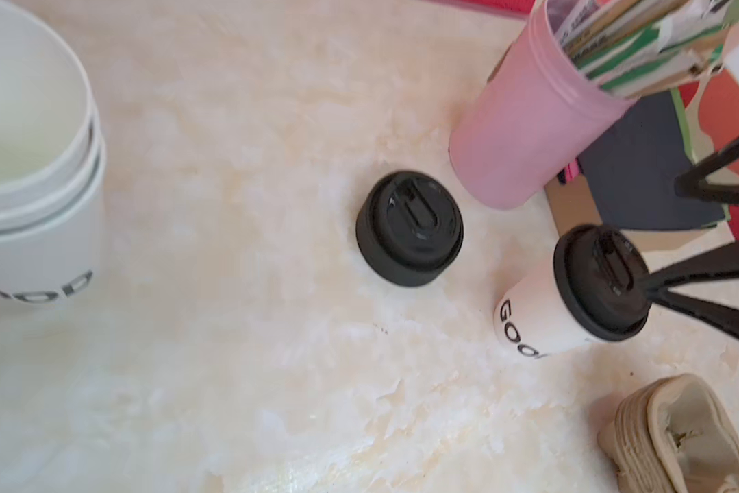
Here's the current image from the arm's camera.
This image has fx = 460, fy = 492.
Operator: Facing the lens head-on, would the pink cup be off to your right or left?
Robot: left
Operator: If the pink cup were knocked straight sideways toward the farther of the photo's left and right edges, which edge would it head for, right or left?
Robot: left
